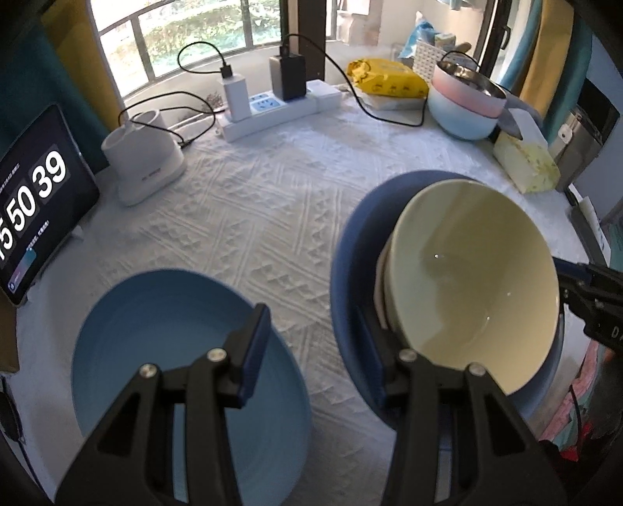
Operator: The spot at pixel (x=185, y=129) is how far from the camera?
A: 13 centimetres B: 20 centimetres C: 29 centimetres
Robot: C
Operator: What depth would a depth sensor at the camera report for the spot at pixel (x=265, y=285)?
A: 10 centimetres B: 18 centimetres
Robot: B
Operator: Find the distance between the spot at pixel (x=507, y=227) and the camera.
A: 3 centimetres B: 5 centimetres C: 11 centimetres
Robot: C
Operator: Determine the additional camera distance of the spot at pixel (x=424, y=139) over the spot at pixel (x=511, y=262).
A: 9 centimetres B: 17 centimetres
Robot: B
Operator: camera to the spot at pixel (x=316, y=294) longer than camera to the spot at pixel (x=168, y=151)?
A: Yes B: No
Robot: B
